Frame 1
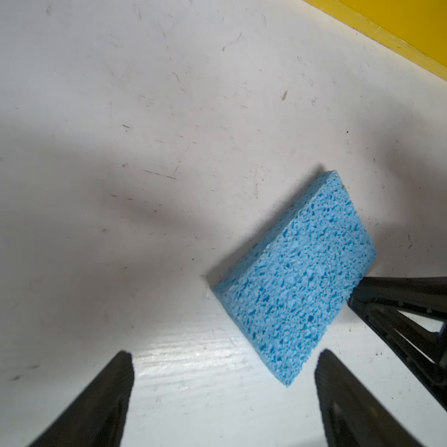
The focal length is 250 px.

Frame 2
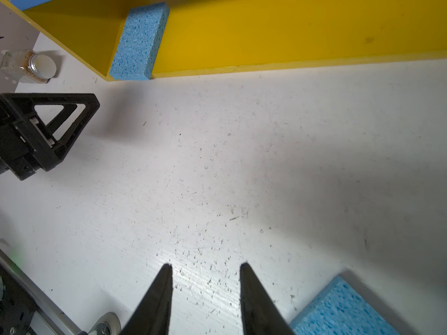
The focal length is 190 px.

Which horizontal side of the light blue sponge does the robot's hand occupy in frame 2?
right
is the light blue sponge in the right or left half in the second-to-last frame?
right
